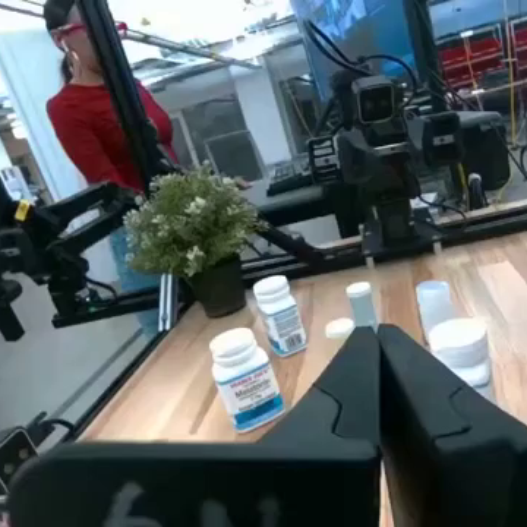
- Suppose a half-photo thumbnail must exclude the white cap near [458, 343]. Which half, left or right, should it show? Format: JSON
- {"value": "left"}
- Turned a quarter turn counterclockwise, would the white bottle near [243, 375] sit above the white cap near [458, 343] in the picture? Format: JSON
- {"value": "no"}
